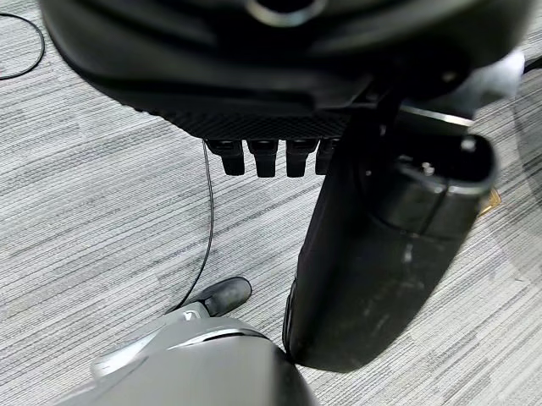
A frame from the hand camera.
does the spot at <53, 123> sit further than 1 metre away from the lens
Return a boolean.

false

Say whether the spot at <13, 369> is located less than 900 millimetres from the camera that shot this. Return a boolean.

true

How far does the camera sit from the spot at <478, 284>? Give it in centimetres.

~73.0 centimetres

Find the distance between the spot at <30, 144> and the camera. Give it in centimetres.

~56.6 centimetres

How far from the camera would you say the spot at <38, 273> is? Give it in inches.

~21.2 inches

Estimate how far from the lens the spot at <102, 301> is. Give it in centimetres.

~55.2 centimetres

